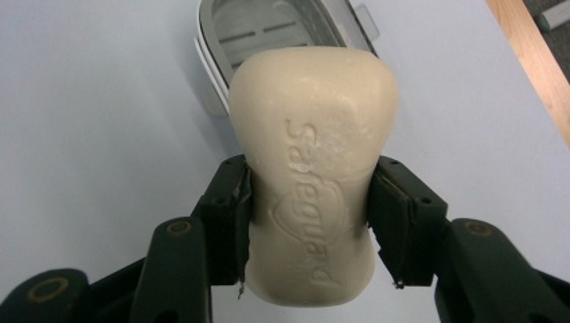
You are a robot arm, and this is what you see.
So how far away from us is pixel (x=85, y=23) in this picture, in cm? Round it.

20 cm

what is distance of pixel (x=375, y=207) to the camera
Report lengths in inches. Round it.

3 in

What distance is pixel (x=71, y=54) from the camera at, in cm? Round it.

19 cm

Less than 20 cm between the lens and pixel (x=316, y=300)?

Yes

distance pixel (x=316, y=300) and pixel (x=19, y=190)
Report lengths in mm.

198 mm

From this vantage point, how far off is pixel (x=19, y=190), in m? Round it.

0.18 m

